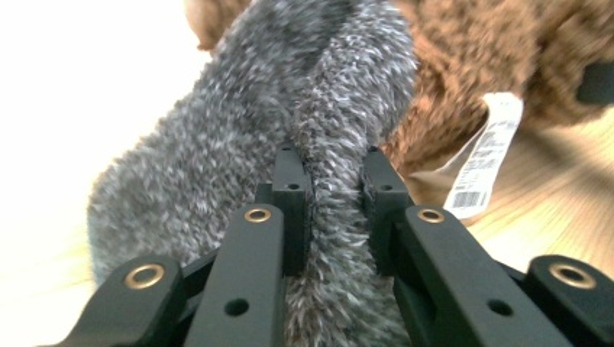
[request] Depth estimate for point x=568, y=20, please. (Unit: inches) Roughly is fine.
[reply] 7 in.
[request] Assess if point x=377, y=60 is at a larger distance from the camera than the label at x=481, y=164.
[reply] No.
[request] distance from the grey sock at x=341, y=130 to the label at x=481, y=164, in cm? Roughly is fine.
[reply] 11 cm.
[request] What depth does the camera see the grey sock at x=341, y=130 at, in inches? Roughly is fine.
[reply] 4 in.
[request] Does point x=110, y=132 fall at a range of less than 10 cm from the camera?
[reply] No.
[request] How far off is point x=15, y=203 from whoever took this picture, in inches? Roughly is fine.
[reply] 6 in.
